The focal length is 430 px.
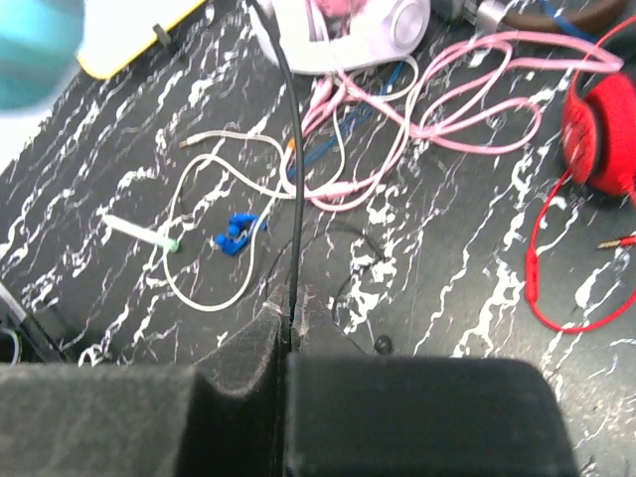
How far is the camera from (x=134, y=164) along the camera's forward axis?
1.847 ft

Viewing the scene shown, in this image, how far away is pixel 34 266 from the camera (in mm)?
566

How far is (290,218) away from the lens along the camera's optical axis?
449 mm

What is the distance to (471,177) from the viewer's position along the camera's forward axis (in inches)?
15.54

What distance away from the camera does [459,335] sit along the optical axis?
352 millimetres

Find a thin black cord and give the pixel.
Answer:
[299, 167]

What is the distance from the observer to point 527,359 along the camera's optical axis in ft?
1.078

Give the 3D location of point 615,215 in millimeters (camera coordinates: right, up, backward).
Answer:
(238, 19, -341)

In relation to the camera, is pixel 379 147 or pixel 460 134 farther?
pixel 379 147

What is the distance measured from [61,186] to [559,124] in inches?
24.37

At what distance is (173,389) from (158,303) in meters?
0.473

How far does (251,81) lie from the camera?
1.769ft

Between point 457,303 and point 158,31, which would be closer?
point 457,303

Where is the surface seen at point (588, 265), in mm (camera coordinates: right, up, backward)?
(212, -21, -335)

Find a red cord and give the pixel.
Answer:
[533,277]

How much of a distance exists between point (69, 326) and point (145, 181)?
0.646ft

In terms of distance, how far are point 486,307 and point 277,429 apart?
323mm

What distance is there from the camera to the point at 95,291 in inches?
20.11

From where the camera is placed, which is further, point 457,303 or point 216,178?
point 216,178
